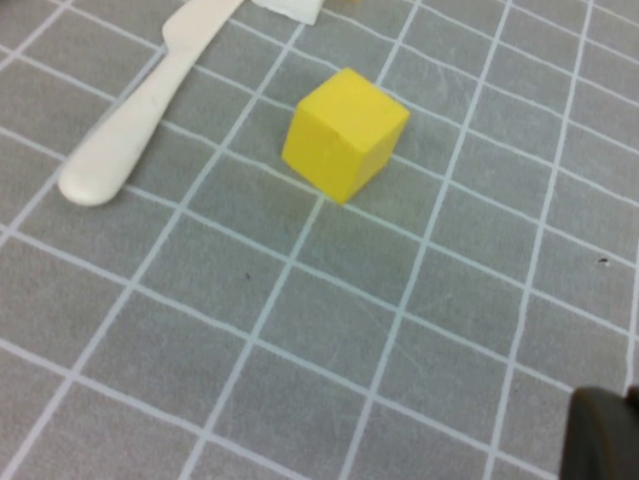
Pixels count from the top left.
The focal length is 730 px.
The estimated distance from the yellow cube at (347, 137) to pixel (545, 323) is 11.4 centimetres.
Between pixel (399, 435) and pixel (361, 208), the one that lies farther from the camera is pixel (361, 208).
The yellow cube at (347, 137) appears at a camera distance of 29.2 centimetres.
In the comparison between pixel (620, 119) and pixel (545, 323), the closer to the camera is pixel (545, 323).
